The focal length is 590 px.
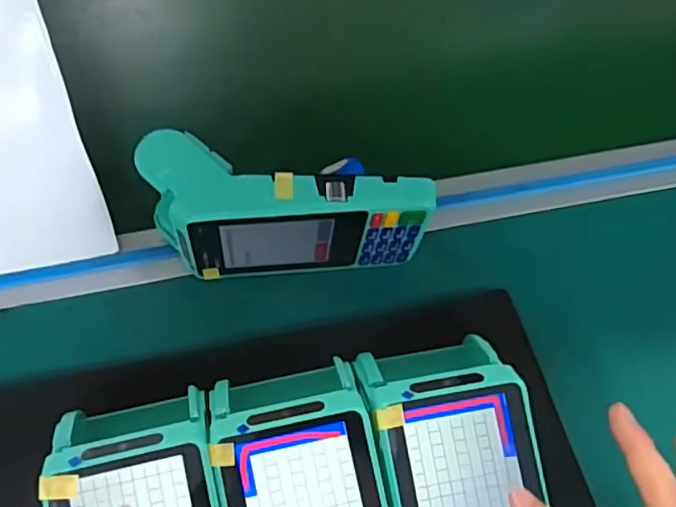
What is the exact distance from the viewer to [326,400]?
10.86 inches

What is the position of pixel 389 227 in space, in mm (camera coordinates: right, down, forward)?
(29, -13, 353)

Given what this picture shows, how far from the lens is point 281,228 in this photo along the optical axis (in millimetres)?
345

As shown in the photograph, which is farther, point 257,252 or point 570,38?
point 570,38

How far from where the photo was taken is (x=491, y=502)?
0.899 feet

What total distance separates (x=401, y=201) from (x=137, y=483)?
20.2 cm

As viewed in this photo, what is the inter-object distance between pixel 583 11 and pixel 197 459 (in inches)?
35.43

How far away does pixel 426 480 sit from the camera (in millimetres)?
272

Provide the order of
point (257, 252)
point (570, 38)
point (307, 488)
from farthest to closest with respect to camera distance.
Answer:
point (570, 38) > point (257, 252) > point (307, 488)

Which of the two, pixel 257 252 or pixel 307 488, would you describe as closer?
pixel 307 488

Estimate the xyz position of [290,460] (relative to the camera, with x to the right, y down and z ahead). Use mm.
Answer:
(-22, 97, 264)

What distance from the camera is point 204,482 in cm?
25.6

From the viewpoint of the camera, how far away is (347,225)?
1.147ft

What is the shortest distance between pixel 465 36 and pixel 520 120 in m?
0.17

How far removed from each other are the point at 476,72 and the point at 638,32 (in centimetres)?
22.8

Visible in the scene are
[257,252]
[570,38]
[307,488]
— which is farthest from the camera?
[570,38]

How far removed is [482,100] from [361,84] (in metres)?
0.20

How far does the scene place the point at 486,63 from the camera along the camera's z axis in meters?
0.98

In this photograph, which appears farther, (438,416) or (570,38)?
(570,38)

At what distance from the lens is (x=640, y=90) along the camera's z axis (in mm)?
963

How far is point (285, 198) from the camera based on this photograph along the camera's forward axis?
1.075 ft

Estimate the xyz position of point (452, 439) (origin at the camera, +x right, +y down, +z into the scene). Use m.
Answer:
(0.054, 0.091, 0.278)

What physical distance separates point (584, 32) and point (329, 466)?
2.853ft
